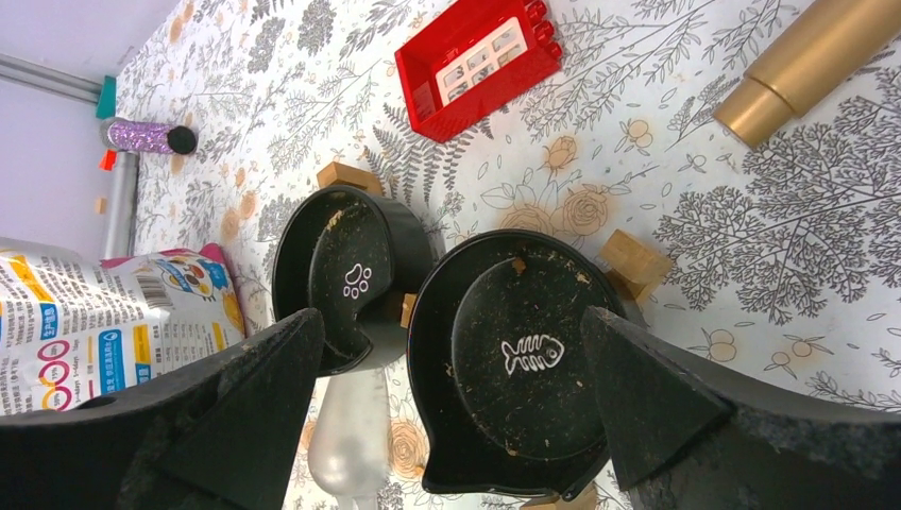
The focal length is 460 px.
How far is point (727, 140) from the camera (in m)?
0.221
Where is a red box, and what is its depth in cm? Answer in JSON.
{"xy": [448, 43], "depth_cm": 31.6}
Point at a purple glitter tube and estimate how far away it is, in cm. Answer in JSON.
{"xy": [133, 137], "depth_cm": 60.4}
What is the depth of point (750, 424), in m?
0.065
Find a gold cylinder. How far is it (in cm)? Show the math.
Location: (843, 29)
Edge pixels: (784, 32), (833, 88)
Apparent size = √((833 − 784)² + (88 − 32)²) = 74 px
Real size ≈ 3.1 cm
Distance = focal length × real size / apparent size = 460 × 3.1 / 74 = 19.3 cm
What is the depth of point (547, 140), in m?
0.280
